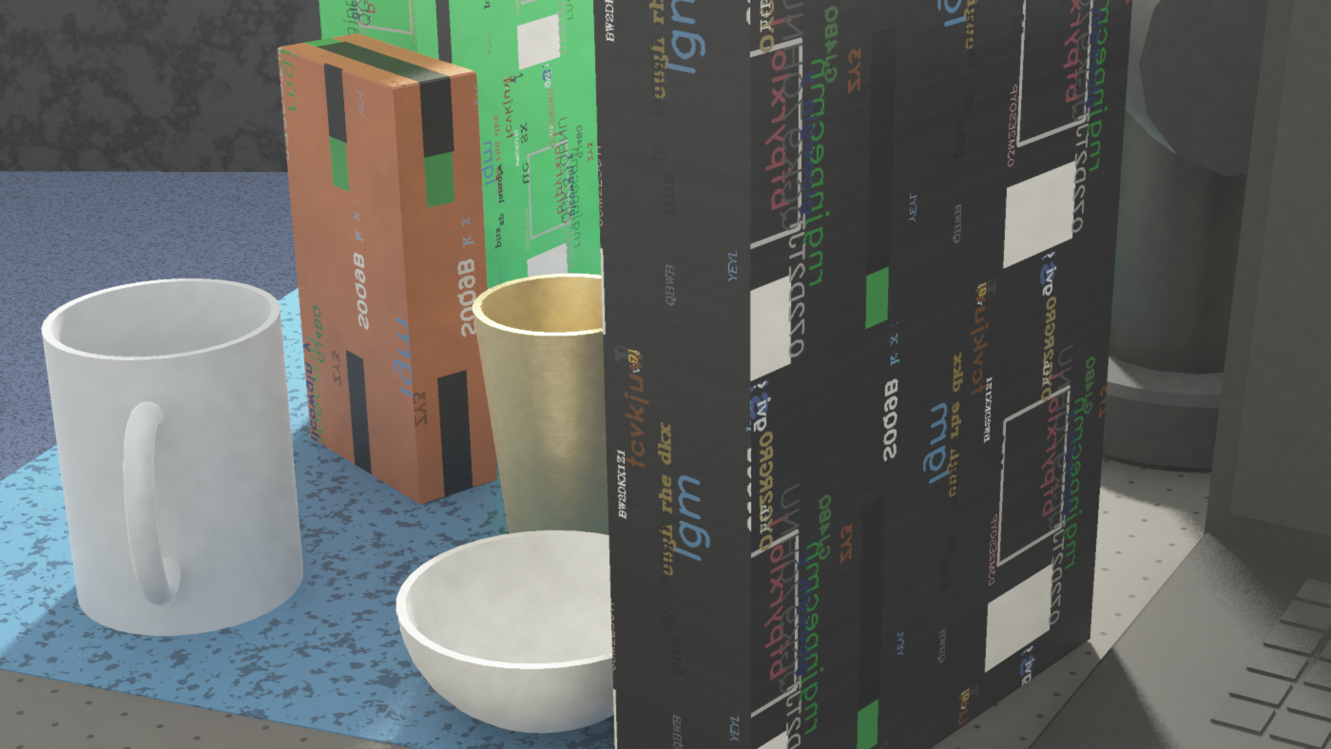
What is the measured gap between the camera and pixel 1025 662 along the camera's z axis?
2.378 feet

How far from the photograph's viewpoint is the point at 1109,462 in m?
0.90

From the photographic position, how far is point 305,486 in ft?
2.91

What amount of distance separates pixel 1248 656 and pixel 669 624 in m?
0.22

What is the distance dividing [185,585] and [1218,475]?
15.09 inches

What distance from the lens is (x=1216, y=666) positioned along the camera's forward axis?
2.345 ft

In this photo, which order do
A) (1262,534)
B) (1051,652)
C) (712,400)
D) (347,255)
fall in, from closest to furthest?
(712,400), (1051,652), (1262,534), (347,255)

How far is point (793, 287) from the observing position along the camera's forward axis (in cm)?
57.6

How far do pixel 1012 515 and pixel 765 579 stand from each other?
0.419ft

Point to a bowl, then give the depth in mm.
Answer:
(516, 623), 750 mm

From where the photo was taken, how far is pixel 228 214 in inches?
142.52

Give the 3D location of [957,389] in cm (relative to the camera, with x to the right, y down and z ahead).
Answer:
(8.9, 0.4, 65.0)

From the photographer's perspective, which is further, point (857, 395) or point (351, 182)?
point (351, 182)

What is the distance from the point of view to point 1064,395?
700 mm

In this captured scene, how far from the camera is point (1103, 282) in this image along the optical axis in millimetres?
701

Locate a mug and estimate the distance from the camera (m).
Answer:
(175, 453), 0.744 m

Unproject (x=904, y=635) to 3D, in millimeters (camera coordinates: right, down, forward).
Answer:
(74, 81, 662)

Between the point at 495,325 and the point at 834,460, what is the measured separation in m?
0.20

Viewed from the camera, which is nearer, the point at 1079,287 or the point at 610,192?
the point at 610,192
